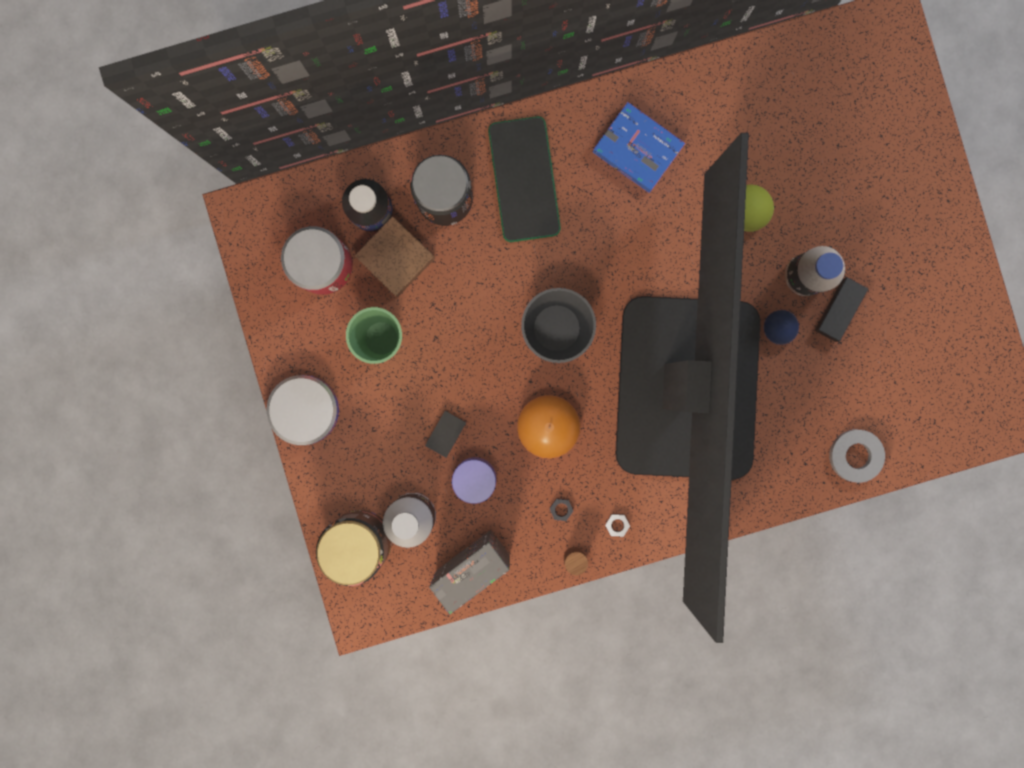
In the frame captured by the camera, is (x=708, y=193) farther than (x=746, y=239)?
No

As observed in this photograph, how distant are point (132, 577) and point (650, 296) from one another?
1208 mm

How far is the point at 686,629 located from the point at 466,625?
1.228 feet

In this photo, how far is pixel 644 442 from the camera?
200.9 cm

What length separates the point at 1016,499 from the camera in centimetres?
278.7

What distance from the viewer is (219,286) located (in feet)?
9.148

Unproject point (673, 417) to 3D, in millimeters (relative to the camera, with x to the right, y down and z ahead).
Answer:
(198, 41, 2009)

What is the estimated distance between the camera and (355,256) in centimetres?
198.2

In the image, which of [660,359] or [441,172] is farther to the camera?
[660,359]

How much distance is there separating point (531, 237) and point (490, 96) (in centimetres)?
41.5

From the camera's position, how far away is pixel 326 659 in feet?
9.142

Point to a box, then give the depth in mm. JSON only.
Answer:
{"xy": [638, 147], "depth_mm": 1992}

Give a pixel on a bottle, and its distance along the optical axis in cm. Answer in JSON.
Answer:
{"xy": [409, 520], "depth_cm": 186.8}

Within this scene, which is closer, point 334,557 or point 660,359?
point 334,557

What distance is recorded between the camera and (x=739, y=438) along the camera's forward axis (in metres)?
2.009

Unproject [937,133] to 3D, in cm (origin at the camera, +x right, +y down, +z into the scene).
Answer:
(52.5, -30.9, 202.0)

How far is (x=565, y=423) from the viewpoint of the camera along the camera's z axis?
1.952 meters

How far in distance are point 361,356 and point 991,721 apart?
4.766ft

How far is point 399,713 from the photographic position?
2.786 metres
